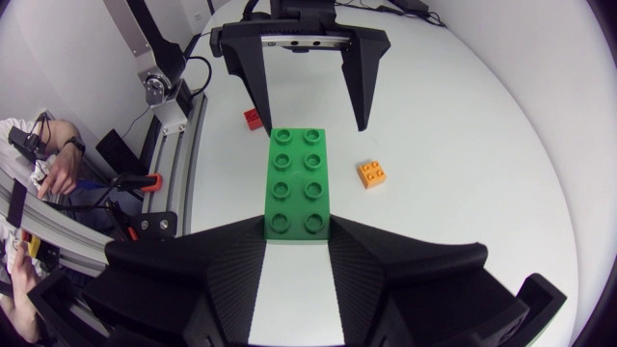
the point at 441,138 distance from lens = 0.352 meters
lens-to-point at 324,227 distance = 0.100 meters
straight-line distance the point at 324,227 to the point at 308,318 = 0.209 meters
camera-to-point at 236,135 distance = 0.386 meters
spatial distance the point at 435,109 to the point at 441,138 = 0.079 meters
far object the point at 308,318 vs the point at 246,315 = the point at 308,318
